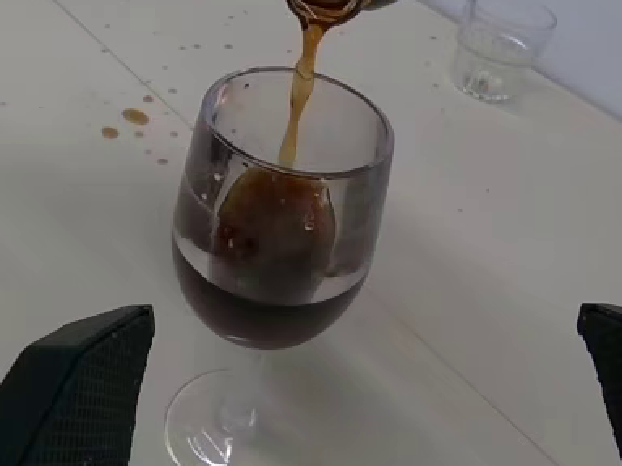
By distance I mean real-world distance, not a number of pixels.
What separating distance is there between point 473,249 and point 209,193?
295 millimetres

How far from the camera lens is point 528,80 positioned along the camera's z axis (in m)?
0.656

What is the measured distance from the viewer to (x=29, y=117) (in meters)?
0.431

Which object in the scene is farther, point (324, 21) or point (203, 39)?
point (203, 39)

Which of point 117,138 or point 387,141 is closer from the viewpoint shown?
point 387,141

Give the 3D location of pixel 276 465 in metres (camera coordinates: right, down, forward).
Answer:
(-0.016, 0.107, 0.288)

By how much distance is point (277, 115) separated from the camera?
20.5cm

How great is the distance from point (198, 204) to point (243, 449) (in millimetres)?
150

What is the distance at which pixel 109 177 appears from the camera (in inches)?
15.89

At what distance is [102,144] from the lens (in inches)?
16.80

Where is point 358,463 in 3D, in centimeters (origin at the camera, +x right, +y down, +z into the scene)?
(2.3, 11.0, 29.9)

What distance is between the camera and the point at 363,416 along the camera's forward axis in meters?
0.319

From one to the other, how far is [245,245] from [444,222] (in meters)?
0.298

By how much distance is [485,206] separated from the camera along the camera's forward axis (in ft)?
1.577

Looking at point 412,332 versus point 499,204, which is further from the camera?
point 499,204

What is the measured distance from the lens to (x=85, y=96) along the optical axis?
46.3cm

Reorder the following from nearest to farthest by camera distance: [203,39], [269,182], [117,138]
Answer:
[269,182]
[117,138]
[203,39]

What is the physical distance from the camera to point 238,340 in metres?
0.205

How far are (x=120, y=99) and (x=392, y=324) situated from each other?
0.261 meters

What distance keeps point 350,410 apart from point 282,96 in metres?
0.180

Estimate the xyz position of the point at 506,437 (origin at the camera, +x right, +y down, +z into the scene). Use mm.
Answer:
(102, 108, 331)

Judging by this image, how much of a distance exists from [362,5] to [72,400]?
0.147m

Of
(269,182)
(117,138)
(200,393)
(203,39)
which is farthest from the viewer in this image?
(203,39)
